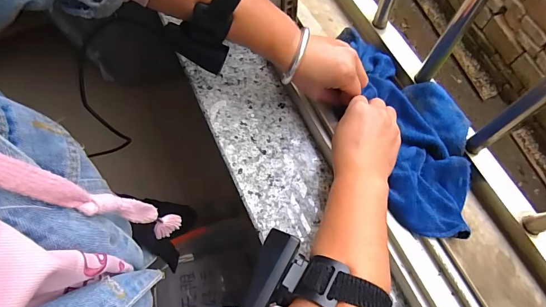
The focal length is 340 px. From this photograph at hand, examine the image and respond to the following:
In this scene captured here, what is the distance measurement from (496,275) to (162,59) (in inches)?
44.75

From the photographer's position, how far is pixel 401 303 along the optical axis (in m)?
0.35

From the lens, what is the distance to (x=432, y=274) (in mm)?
364

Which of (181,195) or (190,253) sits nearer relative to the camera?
(190,253)

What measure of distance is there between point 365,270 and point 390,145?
14.3 cm

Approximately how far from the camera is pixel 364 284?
0.25m

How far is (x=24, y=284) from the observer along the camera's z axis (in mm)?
164

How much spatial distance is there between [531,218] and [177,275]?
2.880ft

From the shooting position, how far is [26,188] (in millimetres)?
185

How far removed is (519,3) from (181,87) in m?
1.74

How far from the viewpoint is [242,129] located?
1.406ft

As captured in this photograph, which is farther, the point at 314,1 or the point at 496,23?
the point at 496,23

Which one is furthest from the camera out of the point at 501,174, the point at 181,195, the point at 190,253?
the point at 181,195

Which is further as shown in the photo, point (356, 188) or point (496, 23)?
point (496, 23)

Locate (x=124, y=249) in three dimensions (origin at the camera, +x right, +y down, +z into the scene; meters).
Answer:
(-0.110, 0.071, 0.257)

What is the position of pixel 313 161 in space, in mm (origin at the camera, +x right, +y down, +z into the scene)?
(50, 10, 412)

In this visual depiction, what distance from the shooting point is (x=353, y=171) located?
311mm

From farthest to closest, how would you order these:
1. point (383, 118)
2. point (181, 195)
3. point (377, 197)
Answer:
point (181, 195) → point (383, 118) → point (377, 197)

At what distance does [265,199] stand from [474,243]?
256mm

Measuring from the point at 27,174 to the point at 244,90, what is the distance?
29.8 cm

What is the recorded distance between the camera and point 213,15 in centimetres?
31.4

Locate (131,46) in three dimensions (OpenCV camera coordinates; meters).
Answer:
(-0.480, -0.364, 1.173)

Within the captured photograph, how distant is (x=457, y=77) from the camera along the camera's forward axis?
1.94 metres
